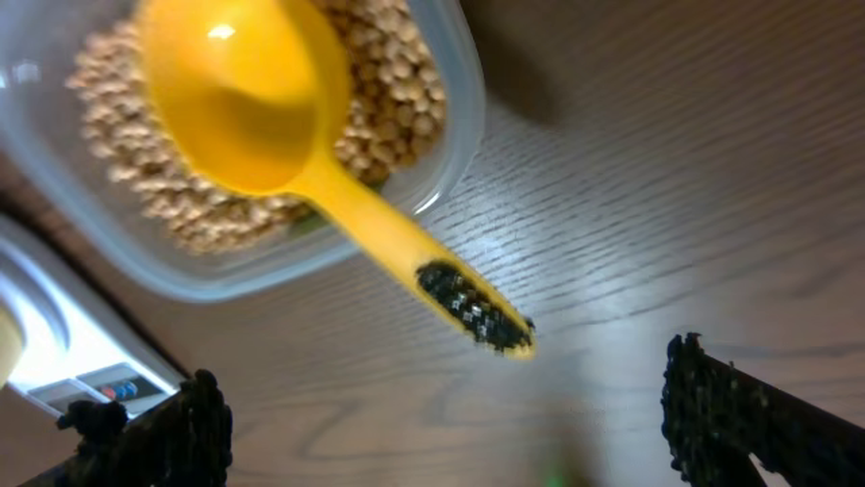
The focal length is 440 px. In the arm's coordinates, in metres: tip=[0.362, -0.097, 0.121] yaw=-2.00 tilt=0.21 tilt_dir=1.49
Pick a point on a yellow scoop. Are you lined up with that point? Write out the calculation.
Yellow scoop: at (245, 56)
Where the gripper would land: (460, 278)
Gap right in the image ≈ -0.079 m
Gap up in the image ≈ 0.060 m
Image right, in the arm's axes = (cos(yaw), sin(yaw)) = (cos(-2.00), sin(-2.00)) = (-0.416, -0.909)
Image up, in the arm's axes = (-sin(yaw), cos(yaw)) = (0.909, -0.416)
Move = gap right × image right + gap up × image up = -0.079 × (-0.416, -0.909) + 0.060 × (0.909, -0.416) = (0.087, 0.047) m
Goal = tip + move = (0.362, -0.097) + (0.087, 0.047) = (0.449, -0.050) m
Distance to move = √(0.087² + 0.047²) = 0.099 m
Lined up (within 0.02 m)? 0.099 ≥ 0.02, so no
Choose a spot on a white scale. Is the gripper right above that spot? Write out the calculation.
White scale: at (88, 360)
Where the gripper would land: (460, 278)
Gap right in the image ≈ -0.277 m
Gap up in the image ≈ -0.152 m
Image right, in the arm's axes = (cos(yaw), sin(yaw)) = (cos(-2.00), sin(-2.00)) = (-0.416, -0.909)
Image up, in the arm's axes = (-sin(yaw), cos(yaw)) = (0.909, -0.416)
Move = gap right × image right + gap up × image up = -0.277 × (-0.416, -0.909) + (-0.152) × (0.909, -0.416) = (-0.023, 0.315) m
Goal = tip + move = (0.362, -0.097) + (-0.023, 0.315) = (0.339, 0.218) m
Distance to move = √((-0.023)² + 0.315²) = 0.316 m
Lined up (within 0.02 m)? 0.316 ≥ 0.02, so no
